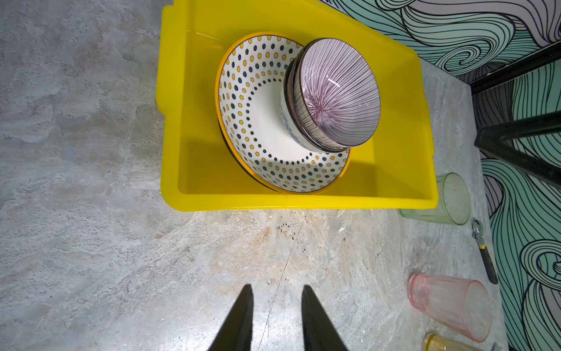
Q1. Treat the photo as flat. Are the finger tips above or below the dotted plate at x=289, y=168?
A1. below

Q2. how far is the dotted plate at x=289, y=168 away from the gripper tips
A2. 187 millimetres

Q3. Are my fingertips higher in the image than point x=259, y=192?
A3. no

